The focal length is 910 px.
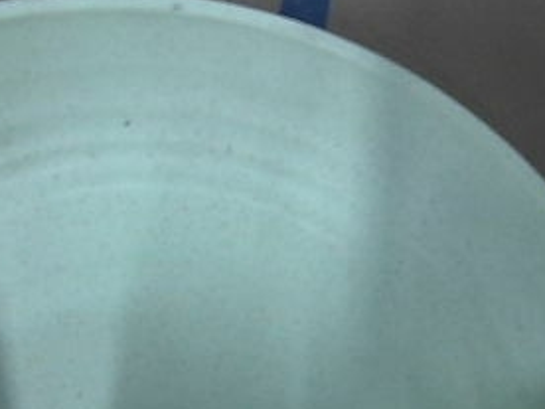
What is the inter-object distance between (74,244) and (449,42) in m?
0.085

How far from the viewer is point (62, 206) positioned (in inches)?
7.08

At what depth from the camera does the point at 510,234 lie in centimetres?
16.6

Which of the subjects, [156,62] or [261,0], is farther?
[261,0]

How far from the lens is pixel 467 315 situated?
17.5 cm

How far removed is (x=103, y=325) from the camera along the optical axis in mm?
180

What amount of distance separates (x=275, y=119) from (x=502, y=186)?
4.4 cm

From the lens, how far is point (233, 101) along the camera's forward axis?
17.2cm

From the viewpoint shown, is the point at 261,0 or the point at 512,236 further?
the point at 261,0

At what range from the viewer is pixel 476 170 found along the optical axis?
16.3 centimetres

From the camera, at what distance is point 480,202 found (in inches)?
6.53

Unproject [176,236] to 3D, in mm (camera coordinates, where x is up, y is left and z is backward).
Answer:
(-6, 18, -180)

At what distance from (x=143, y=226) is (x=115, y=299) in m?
0.015

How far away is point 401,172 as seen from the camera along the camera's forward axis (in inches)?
6.74

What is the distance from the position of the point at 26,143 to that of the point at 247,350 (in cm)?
5.7

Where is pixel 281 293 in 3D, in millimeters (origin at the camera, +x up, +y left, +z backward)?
(-17, -2, -179)

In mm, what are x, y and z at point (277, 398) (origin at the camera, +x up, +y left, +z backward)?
(-38, -1, -178)

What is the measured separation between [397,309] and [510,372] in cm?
2.5

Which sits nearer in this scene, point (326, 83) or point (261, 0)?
point (326, 83)

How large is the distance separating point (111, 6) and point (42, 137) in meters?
0.031

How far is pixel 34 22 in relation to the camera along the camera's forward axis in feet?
0.527
